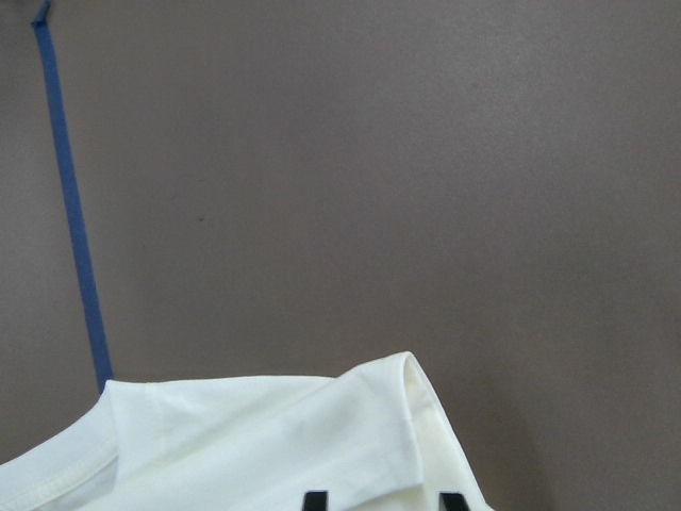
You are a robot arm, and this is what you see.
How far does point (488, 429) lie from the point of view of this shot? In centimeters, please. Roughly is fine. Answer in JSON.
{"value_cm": 21}
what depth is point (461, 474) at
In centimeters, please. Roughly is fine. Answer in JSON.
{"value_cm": 20}
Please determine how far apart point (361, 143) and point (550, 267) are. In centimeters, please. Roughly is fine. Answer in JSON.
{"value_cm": 11}
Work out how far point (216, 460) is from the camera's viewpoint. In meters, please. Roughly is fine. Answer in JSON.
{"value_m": 0.23}
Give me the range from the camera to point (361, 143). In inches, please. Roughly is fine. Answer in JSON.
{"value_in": 10}
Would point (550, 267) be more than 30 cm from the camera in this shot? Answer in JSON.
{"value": false}
